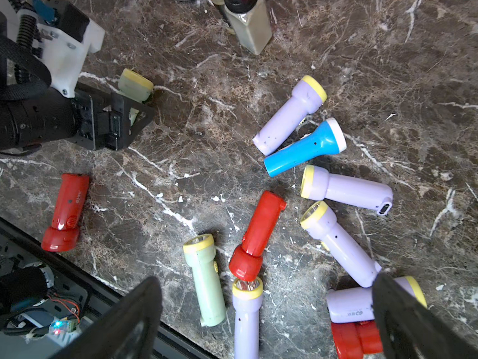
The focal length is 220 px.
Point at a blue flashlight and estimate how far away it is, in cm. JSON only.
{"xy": [324, 142], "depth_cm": 29.5}
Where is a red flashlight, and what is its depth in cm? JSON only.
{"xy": [246, 259], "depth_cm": 30.9}
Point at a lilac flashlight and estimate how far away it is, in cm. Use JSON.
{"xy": [309, 96], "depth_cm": 29.8}
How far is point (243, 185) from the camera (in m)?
0.354
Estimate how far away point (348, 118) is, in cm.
33.3
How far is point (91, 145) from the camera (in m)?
0.269
